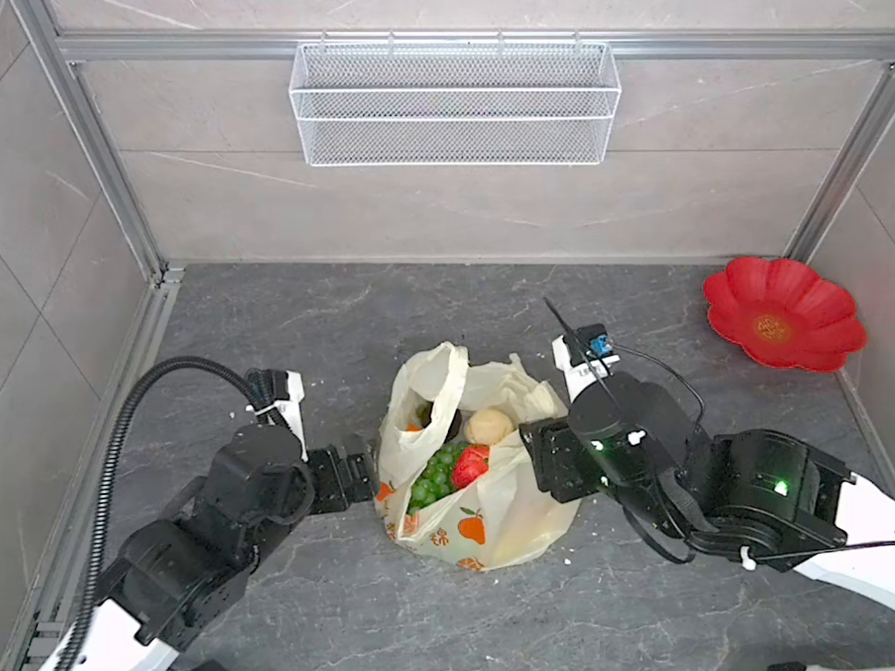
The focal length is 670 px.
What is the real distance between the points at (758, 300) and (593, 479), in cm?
77.4
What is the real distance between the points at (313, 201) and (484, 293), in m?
0.34
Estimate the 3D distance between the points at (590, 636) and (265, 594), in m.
0.41
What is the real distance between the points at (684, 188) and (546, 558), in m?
0.65
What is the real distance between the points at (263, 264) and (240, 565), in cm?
80.5
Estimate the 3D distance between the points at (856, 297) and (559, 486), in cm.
82.2
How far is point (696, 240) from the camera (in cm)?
123.1
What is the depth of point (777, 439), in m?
0.46
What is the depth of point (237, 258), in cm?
125.4
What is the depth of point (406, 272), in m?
1.22
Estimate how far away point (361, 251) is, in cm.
125.2
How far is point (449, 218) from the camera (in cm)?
118.7
